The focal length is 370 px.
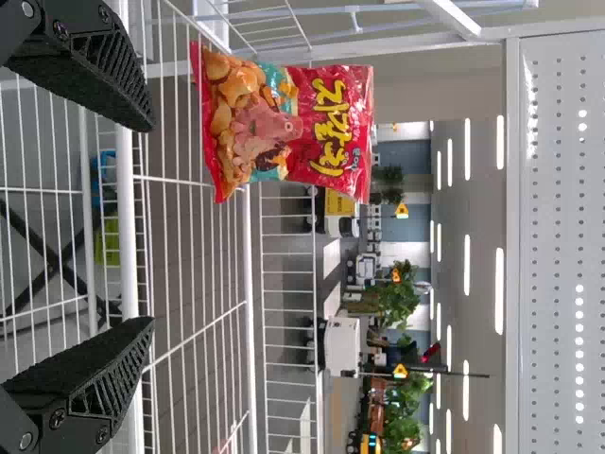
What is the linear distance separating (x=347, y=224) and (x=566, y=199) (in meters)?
4.235

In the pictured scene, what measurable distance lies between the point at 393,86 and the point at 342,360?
3978mm

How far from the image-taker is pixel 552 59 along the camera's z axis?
1.437 ft

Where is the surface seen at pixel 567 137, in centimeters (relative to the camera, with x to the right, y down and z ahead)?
(31.7, -10.2, 43.8)

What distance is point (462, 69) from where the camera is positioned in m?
1.365

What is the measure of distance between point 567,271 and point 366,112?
1.028 ft

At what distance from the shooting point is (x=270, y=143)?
1.351ft

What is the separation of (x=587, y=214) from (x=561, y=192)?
38 mm

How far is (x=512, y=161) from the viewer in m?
0.451

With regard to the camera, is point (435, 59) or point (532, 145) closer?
point (532, 145)

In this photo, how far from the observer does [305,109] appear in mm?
424

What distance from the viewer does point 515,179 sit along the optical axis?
0.451 meters

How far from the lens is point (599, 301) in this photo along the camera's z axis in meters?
0.440

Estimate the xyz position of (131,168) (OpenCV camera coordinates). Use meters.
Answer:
(-0.131, -0.042, 0.285)

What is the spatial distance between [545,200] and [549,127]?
0.089m

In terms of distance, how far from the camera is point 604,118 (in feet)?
1.410

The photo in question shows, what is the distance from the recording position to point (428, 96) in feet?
5.357

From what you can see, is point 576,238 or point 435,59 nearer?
point 576,238

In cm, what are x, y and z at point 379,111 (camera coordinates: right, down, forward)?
(38.8, -56.1, 185.4)

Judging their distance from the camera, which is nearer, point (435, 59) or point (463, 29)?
point (463, 29)

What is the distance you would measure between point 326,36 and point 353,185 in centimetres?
112.2
